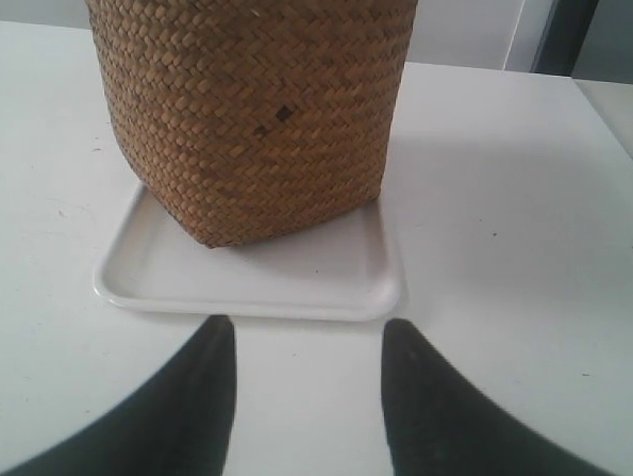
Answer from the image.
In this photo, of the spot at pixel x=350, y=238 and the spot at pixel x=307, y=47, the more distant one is the spot at pixel x=350, y=238.
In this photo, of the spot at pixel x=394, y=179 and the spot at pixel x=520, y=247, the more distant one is the spot at pixel x=394, y=179.
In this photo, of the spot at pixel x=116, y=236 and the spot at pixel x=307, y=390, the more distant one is the spot at pixel x=116, y=236.
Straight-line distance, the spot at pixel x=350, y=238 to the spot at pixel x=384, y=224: 0.030 meters.
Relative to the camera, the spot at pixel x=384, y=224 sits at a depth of 0.412 meters.
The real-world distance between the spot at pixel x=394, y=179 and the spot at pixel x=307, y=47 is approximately 0.212 meters.
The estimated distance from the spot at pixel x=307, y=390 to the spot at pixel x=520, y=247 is 0.211 meters.
